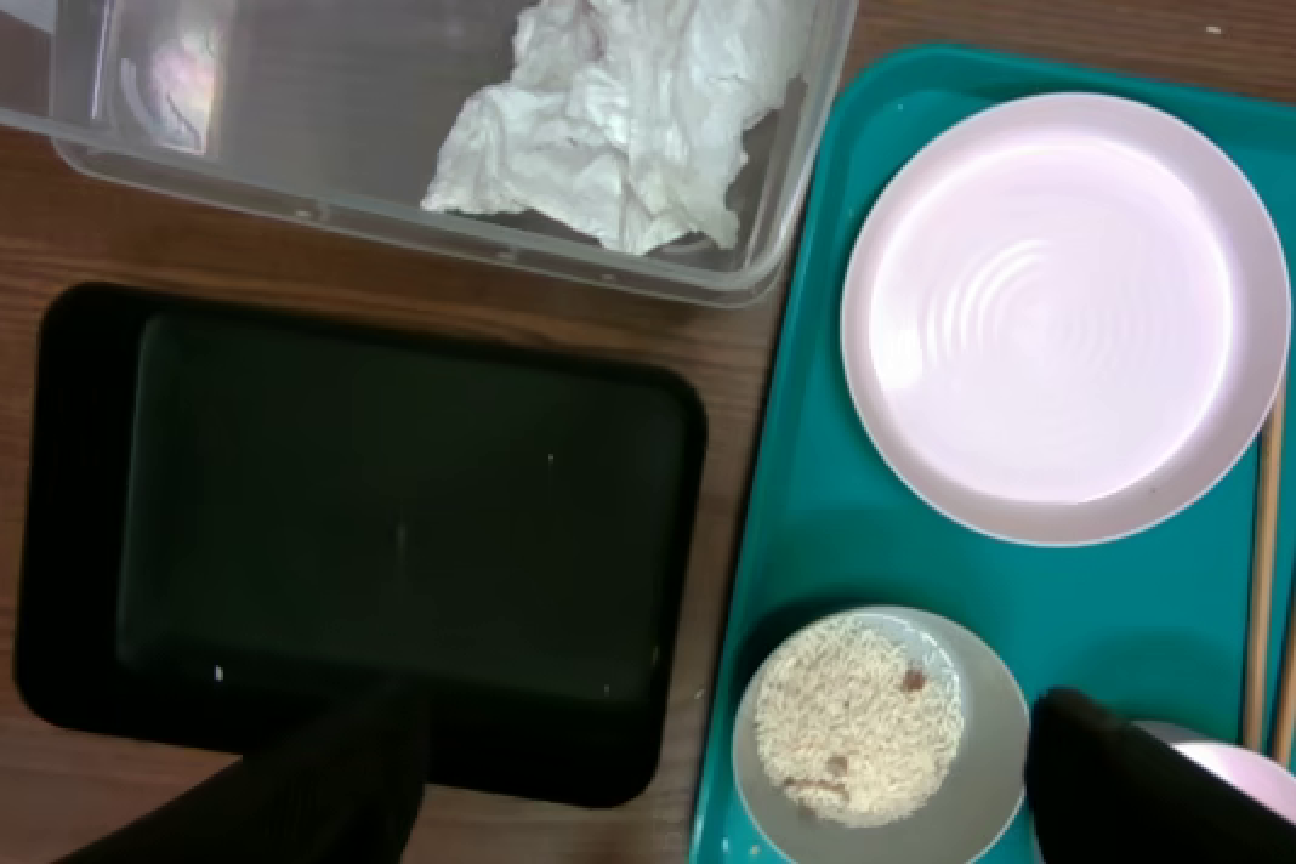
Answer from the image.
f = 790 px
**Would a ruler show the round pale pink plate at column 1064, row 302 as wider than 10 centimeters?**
yes

